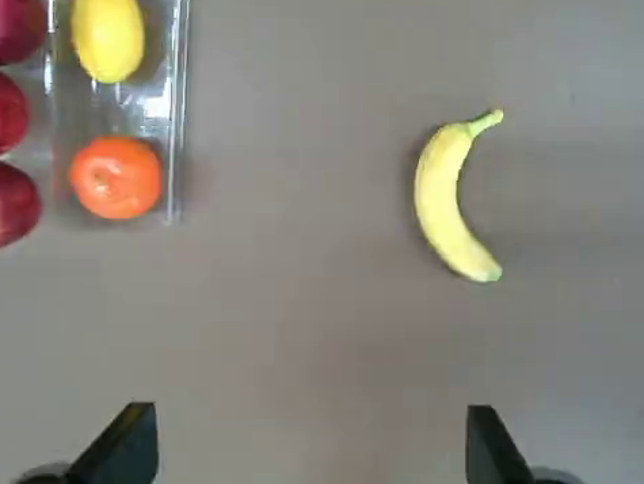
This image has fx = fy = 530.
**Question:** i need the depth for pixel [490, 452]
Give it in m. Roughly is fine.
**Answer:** 0.11m

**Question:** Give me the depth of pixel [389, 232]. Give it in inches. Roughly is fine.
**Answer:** 22in

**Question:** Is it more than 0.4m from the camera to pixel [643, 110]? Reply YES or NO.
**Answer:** YES

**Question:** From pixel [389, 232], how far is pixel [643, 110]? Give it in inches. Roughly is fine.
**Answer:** 11in

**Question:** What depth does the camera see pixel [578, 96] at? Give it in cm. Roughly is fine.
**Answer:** 52cm

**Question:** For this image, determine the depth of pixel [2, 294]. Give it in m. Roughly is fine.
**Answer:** 0.57m

